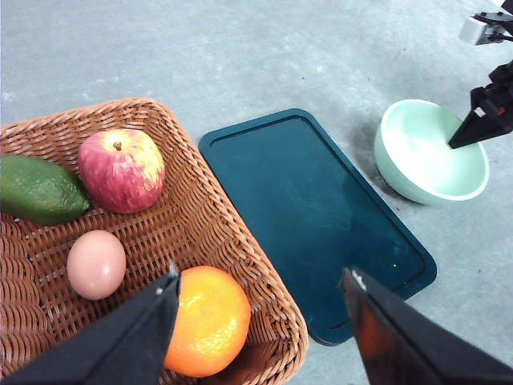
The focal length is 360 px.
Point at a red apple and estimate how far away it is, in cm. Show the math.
Position in the image: (123, 171)
Edges: (121, 129), (121, 212)
Span in the image = 212 - 129 = 83 px
True span: about 7.6 cm
Depth = focal length * true span / span in the image = 360 * 7.6 / 83 = 33.0 cm
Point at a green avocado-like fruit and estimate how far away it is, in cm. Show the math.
Position in the image: (38, 188)
Edges: (34, 221), (50, 161)
Span in the image = sqrt((50 - 34)^2 + (221 - 161)^2) = 62 px
True span: about 5.3 cm
Depth = focal length * true span / span in the image = 360 * 5.3 / 62 = 30.8 cm
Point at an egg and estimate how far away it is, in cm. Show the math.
Position in the image: (96, 263)
Edges: (96, 230), (96, 300)
Span in the image = 300 - 230 = 70 px
True span: about 5.6 cm
Depth = focal length * true span / span in the image = 360 * 5.6 / 70 = 28.8 cm
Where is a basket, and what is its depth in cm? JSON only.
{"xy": [241, 265], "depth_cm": 30.6}
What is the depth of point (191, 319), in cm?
25.5
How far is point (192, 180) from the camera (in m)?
0.345
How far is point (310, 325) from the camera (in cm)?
33.5
